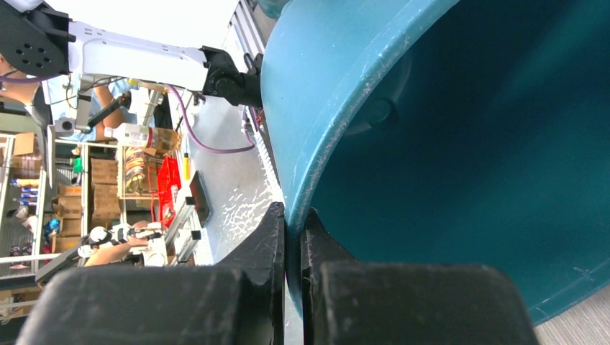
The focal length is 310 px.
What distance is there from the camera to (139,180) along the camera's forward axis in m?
3.48

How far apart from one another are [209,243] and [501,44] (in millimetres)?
793

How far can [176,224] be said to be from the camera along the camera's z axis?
1006 millimetres

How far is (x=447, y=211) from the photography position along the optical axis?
8.84 inches

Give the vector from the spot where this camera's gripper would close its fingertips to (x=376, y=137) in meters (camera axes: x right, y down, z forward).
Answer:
(0.063, -0.049, 0.099)

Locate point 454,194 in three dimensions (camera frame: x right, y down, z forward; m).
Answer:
(0.113, 0.013, 0.228)

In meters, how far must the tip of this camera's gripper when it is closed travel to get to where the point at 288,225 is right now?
0.04

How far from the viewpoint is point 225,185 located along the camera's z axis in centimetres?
79.0

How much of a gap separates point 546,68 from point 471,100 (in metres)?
0.05

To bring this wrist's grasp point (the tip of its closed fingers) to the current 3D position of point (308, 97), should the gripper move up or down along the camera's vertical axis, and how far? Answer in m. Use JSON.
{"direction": "up", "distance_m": 0.046}

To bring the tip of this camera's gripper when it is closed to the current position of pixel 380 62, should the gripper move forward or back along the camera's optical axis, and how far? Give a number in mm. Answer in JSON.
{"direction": "back", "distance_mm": 68}

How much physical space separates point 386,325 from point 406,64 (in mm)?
238

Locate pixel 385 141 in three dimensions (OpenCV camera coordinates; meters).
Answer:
(0.067, -0.027, 0.247)

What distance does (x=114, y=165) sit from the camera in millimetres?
3926

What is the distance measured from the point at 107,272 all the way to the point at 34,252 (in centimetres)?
415.9

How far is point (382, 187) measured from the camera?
0.767 feet

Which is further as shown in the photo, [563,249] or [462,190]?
[462,190]

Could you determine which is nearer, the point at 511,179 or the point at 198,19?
the point at 511,179

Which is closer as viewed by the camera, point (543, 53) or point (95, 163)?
point (543, 53)

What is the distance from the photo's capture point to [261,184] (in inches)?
25.57

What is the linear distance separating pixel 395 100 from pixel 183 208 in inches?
33.59

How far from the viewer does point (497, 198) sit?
215 mm

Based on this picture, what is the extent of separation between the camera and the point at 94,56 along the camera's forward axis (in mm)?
446

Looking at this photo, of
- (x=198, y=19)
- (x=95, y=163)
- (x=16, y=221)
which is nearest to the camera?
(x=198, y=19)

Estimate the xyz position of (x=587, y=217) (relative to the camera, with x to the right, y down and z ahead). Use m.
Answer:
(0.167, 0.024, 0.180)

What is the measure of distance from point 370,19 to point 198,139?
3.061 ft

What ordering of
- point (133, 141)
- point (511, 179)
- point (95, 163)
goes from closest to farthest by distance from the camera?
point (511, 179) < point (133, 141) < point (95, 163)
